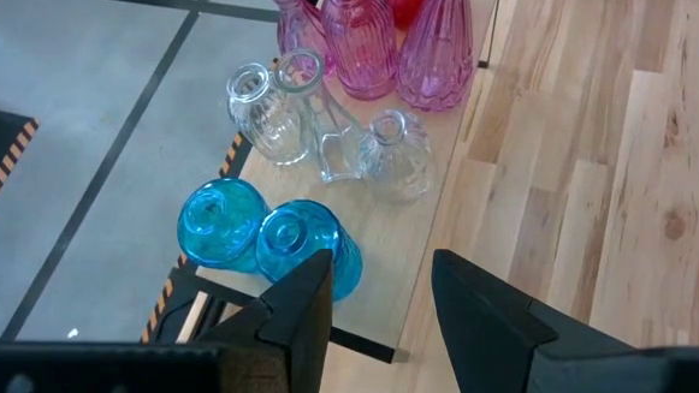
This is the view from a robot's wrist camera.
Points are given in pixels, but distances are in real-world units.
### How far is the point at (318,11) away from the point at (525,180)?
Roughly 31.3 centimeters.

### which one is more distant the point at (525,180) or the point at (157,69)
My answer is the point at (157,69).

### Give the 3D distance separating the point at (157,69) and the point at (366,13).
About 194.4 centimeters.

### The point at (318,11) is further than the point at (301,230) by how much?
9.6 centimeters, approximately.

